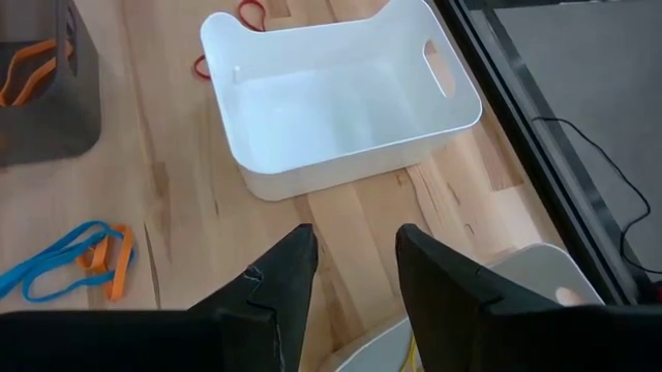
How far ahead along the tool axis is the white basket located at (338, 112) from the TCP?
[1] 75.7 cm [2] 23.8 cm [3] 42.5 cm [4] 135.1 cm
2

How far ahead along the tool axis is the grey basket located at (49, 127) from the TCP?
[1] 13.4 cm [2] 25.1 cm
1

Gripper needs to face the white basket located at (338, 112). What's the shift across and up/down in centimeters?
0.3 cm left, 0.6 cm up

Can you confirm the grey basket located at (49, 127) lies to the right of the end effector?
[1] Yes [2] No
2

